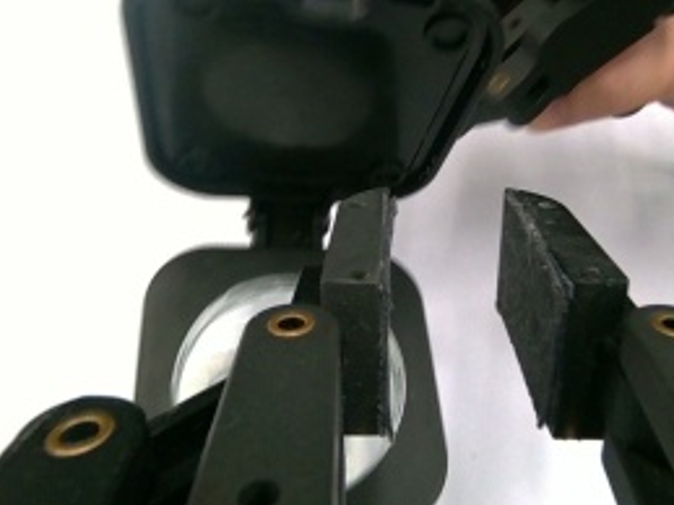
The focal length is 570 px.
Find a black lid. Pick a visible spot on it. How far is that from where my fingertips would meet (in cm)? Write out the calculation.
Where the fingertips would meet: at (441, 261), depth ≈ 11.2 cm
Black lid: at (308, 81), depth ≈ 11.8 cm
Forward = object depth - fingertip depth = 11.8 - 11.2 = 0.6 cm
Right of the fingertips ≈ -2.7 cm
Down from the fingertips ≈ -3.7 cm
Distance = √(forward² + right² + down²) = √(0.6² + (-2.7)² + (-3.7)²) = 4.6 cm
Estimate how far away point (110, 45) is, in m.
0.282
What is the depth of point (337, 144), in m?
0.138
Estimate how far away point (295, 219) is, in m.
0.159
